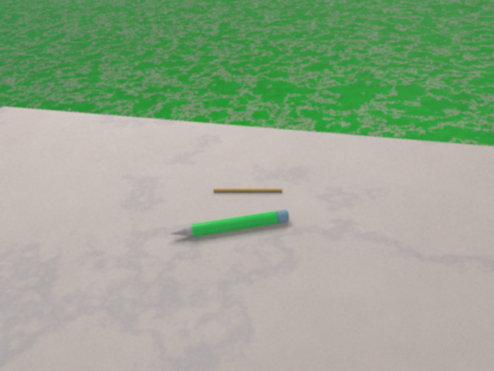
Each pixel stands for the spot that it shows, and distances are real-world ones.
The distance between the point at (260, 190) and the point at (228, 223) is 6 cm.
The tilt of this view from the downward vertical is 59°.
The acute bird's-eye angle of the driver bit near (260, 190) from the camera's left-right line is 8°.
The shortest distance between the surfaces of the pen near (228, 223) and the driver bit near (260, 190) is 4 cm.
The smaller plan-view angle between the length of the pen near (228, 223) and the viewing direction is 85°.
